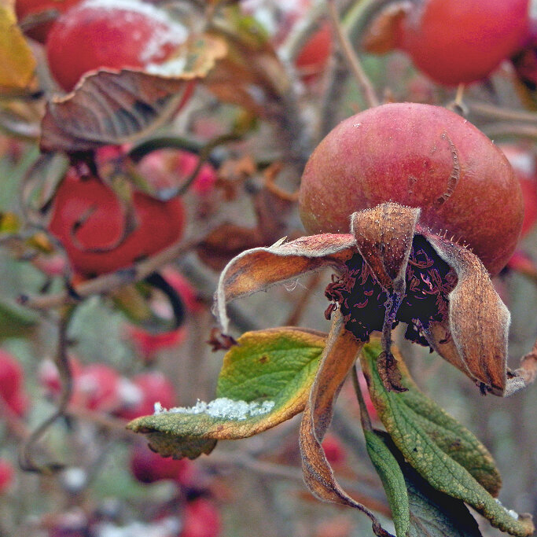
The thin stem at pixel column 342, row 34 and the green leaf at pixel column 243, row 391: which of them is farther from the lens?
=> The thin stem.
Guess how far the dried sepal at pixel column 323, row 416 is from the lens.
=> 116 mm.
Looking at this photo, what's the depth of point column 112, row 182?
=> 160 mm.
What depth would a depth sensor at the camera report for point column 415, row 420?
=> 118 mm.
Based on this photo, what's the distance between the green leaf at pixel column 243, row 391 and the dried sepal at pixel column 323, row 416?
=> 10 mm.
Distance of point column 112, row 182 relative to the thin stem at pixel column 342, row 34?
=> 40 mm.
